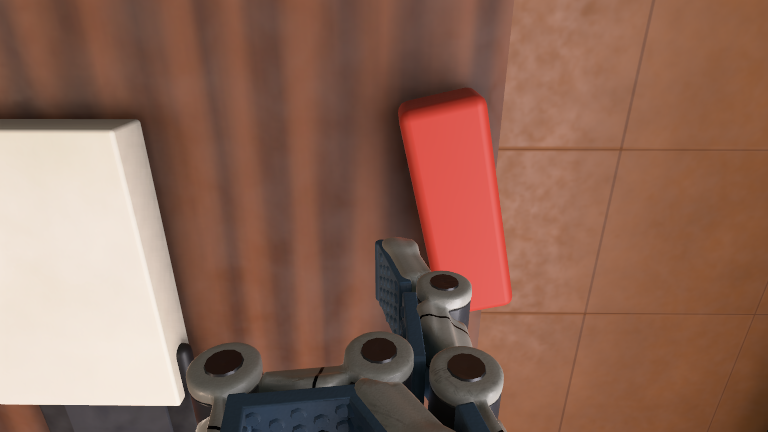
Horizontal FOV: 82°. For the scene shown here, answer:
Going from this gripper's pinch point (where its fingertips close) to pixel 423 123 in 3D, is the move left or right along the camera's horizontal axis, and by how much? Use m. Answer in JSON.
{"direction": "right", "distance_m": 0.024}

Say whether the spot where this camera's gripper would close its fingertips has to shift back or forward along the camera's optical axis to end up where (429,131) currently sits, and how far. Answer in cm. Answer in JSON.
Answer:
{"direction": "forward", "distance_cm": 16.1}

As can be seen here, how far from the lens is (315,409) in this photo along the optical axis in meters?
0.09

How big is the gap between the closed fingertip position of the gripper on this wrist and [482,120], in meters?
0.19

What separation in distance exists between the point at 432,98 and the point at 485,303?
16.4 cm

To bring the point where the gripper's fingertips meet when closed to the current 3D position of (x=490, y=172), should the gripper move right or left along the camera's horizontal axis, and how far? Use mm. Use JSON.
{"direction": "right", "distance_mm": 72}

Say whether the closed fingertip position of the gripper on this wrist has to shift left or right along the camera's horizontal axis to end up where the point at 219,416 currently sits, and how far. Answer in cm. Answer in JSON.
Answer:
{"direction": "left", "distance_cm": 3.2}

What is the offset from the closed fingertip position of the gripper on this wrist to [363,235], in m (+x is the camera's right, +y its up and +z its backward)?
(-0.020, 0.006, -0.248)

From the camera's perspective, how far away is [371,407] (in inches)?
3.23

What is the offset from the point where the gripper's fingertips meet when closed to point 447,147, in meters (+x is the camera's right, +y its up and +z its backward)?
(0.040, 0.070, -0.165)

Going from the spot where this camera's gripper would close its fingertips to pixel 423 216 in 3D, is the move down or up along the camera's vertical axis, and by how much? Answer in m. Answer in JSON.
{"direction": "up", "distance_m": 0.023}

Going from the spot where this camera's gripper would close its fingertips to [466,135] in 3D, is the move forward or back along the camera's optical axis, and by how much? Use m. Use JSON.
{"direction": "forward", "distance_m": 0.162}

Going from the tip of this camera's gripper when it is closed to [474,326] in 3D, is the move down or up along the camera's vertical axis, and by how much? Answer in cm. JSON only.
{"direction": "down", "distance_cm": 8.2}

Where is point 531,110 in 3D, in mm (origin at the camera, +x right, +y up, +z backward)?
(360, 258, -1091)

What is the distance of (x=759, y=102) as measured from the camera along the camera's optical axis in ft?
3.54

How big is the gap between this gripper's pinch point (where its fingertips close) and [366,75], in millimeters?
234

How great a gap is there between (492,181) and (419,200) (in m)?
0.05

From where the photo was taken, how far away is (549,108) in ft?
3.57

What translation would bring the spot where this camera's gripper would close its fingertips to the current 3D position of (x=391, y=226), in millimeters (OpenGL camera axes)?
(4, 14, -245)

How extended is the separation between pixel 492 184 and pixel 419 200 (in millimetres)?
52
